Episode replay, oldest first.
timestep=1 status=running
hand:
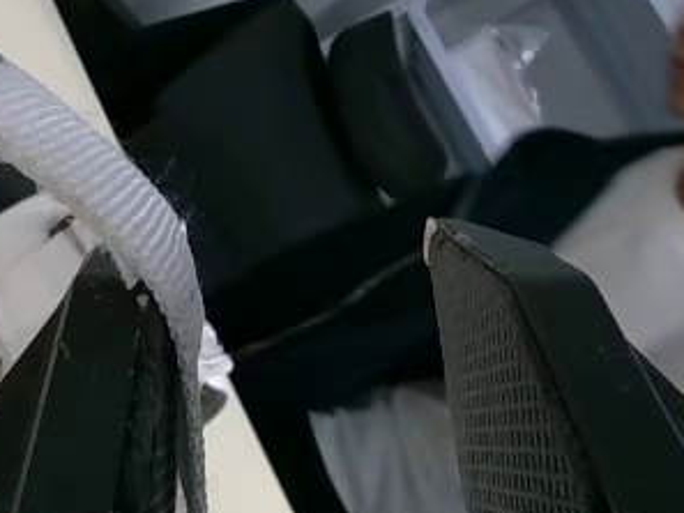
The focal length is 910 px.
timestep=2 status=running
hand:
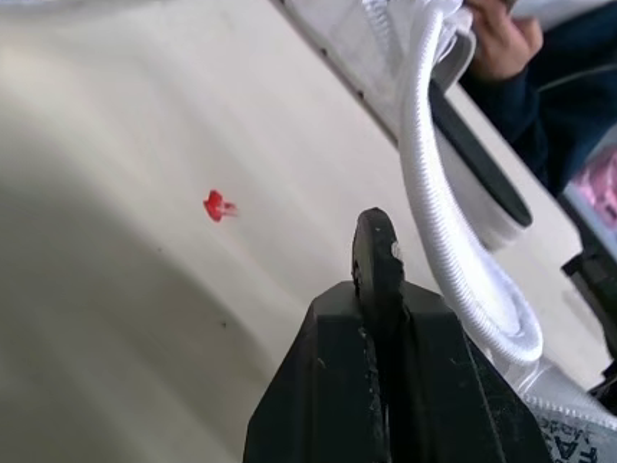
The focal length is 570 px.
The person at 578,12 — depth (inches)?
About 33.8 inches.

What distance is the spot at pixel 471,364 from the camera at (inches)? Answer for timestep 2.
About 2.7 inches.

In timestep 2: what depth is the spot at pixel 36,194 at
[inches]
About 5.1 inches.

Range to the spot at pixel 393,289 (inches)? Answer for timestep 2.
About 3.2 inches.

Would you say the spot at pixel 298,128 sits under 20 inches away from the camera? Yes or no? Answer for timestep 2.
Yes.

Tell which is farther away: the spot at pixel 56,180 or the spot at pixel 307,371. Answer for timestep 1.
The spot at pixel 307,371.

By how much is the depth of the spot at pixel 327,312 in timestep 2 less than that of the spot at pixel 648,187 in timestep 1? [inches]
34.0 inches.

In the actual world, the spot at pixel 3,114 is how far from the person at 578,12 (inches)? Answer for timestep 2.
About 36.2 inches.

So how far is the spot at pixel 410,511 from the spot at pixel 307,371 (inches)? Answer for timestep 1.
About 6.5 inches.

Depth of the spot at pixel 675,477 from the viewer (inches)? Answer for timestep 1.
About 2.6 inches.

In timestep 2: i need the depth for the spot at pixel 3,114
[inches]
About 5.4 inches.

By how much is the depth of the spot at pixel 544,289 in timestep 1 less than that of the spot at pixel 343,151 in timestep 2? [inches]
8.0 inches.

